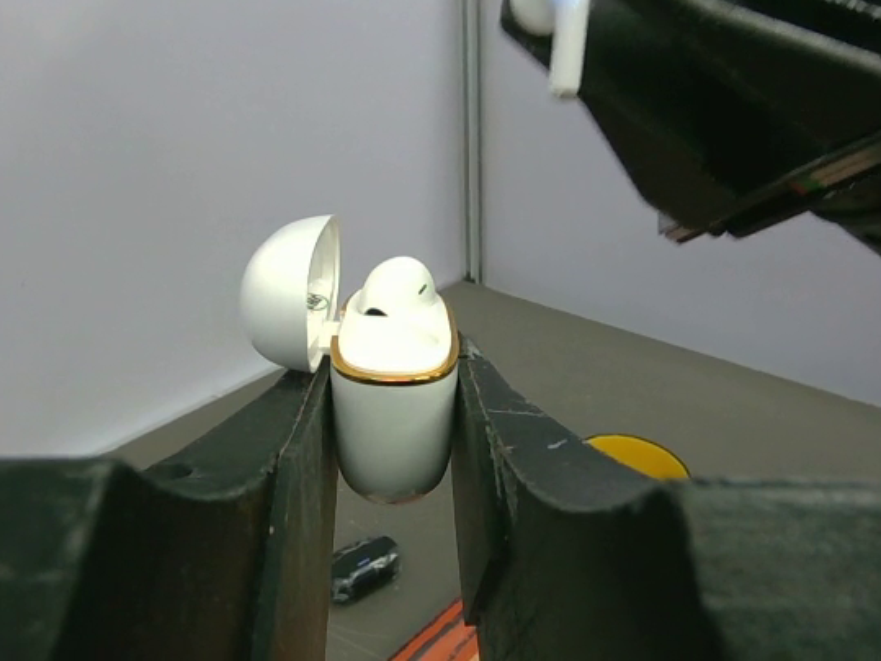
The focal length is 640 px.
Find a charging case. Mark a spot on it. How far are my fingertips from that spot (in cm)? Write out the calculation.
Where the fingertips would meet: at (395, 351), depth: about 14.9 cm
Charging case: at (394, 359), depth: about 10.6 cm
Ahead = object depth - fingertip depth = 10.6 - 14.9 = -4.3 cm
Right of the fingertips: about 0.0 cm
Down from the fingertips: about -0.4 cm
Total distance = sqrt(ahead^2 + right^2 + down^2) = sqrt((-4.3)^2 + 0.0^2 + (-0.4)^2) = 4.3 cm
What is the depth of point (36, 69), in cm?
56.9
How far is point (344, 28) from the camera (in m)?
0.80
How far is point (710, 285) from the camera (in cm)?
80.7
